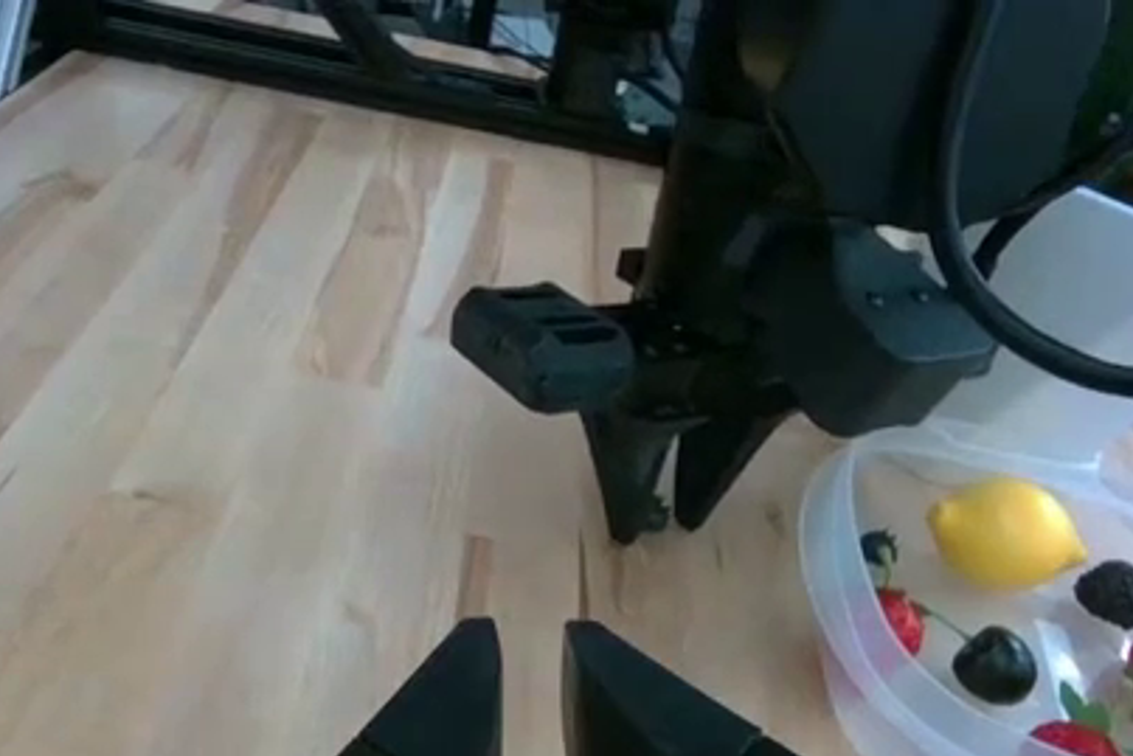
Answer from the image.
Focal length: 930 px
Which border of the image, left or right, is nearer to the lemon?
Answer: Right
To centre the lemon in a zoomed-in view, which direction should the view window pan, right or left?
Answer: Right
